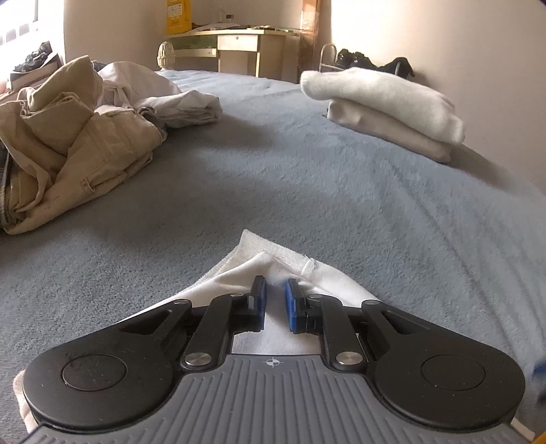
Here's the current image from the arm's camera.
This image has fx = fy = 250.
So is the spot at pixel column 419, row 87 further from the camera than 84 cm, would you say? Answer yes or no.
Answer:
No.
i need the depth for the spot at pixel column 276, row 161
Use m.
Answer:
0.312 m.
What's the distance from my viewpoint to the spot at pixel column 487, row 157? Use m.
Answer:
1.174 m, roughly.
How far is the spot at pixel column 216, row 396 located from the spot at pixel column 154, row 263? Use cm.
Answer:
That's roughly 16.2 cm.
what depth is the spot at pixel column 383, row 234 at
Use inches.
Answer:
Around 9.1 in.
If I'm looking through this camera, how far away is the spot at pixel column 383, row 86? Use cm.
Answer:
Around 34.1 cm.
